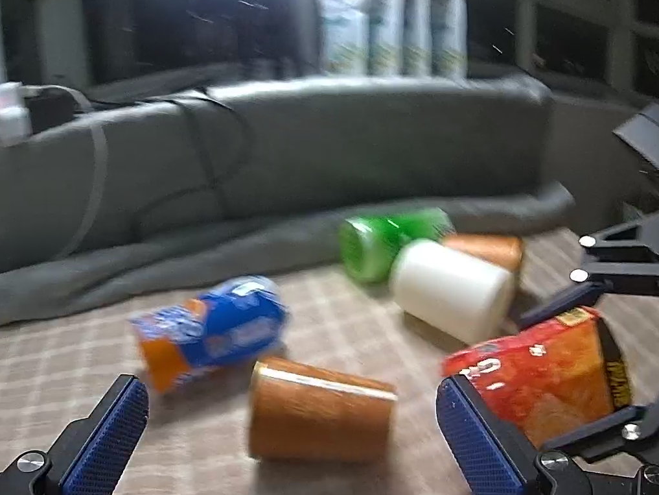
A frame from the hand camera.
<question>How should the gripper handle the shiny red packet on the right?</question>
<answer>Gently, avoid crushing it</answer>
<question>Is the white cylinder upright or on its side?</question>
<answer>On its side</answer>
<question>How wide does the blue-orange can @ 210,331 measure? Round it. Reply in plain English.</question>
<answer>Side to side, the width of the blue-orange can @ 210,331 is about 6 cm.</answer>
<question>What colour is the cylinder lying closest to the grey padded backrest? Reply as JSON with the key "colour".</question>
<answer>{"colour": "green"}</answer>
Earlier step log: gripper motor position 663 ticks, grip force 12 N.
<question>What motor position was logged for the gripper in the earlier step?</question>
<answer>The gripper motor position was logged as 663 ticks.</answer>
